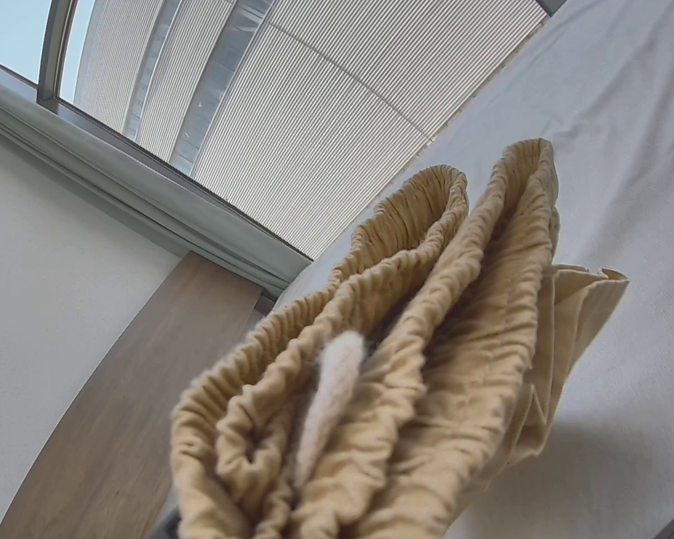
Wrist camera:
Question: Estimate the distance between the camera and point (308,143). In m, please. Roughly is fine.
Answer: Roughly 1.04 m.

Question: Which one is closer to the lens, point (108,300) or point (211,192), in this image?
Answer: Point (108,300).

Question: What's the 3D distance point (123,129) to point (176,282)? In m, please. Roughly is fine.
Answer: Roughly 0.79 m.

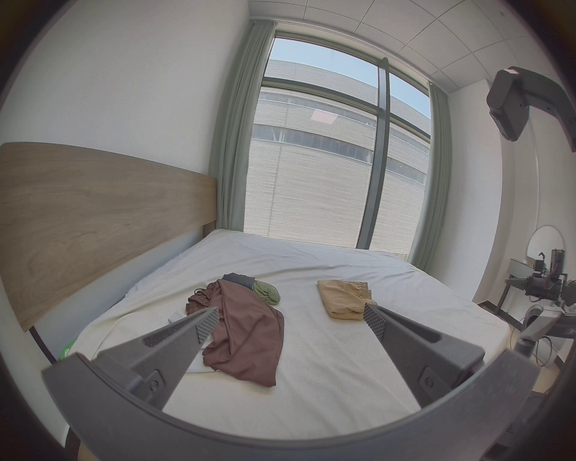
Question: Estimate the distance between the camera and point (160,237). In m, please. Roughly is fine.
Answer: Roughly 0.63 m.

Question: Which one is closer to the lens, point (359,143) or point (237,116), in this image?
Answer: Point (237,116).

Question: What's the 3D distance point (290,131) to point (195,112)? In m, please. Roughly is fine.
Answer: Roughly 0.95 m.

